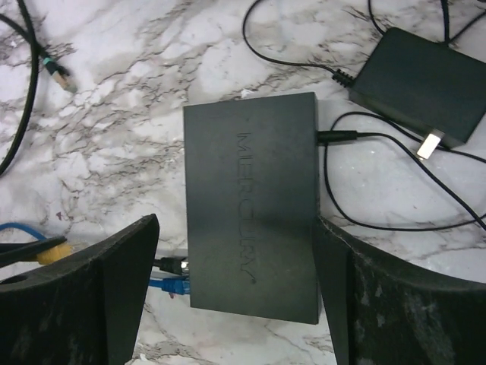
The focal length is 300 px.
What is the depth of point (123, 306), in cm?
10.5
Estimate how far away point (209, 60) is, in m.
0.25
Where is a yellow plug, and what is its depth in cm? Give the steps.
Position in the image: (51, 254)
Edge pixels: (38, 261), (70, 247)
Size in the image = sqrt((70 - 38)**2 + (261 - 247)**2) = 35 px
Actual size ~ 2.6 cm
Distance from the camera = focal length * actual size / size in the image = 300 * 2.6 / 35 = 22.3 cm
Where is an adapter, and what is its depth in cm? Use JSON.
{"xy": [424, 85], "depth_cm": 17.0}
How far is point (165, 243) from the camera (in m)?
0.27
